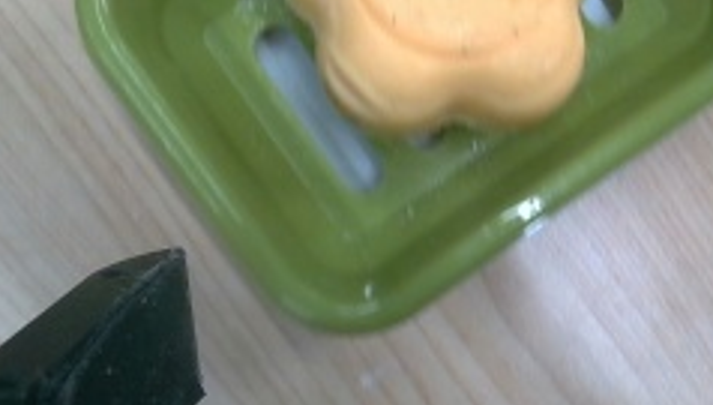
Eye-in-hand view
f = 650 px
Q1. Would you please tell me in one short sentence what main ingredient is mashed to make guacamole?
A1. Guacamole is made mainly from mashed avocado.

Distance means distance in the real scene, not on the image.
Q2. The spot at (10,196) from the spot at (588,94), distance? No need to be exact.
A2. 5 in

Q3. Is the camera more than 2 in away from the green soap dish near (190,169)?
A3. Yes

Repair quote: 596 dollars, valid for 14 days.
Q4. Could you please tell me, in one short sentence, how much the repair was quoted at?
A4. The repair was quoted at 596 dollars.

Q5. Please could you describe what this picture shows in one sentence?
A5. A pale orange, rounded-lobed bar of soap sits in a green slotted dish on a light wood-grain surface, with a dark gripper finger at the lower left.

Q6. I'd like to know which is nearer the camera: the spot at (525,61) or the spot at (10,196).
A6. The spot at (525,61)

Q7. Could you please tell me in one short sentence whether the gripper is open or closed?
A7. I can't tell, because only one dark finger is in view.

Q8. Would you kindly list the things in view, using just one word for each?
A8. Soap, dish, finger, surface

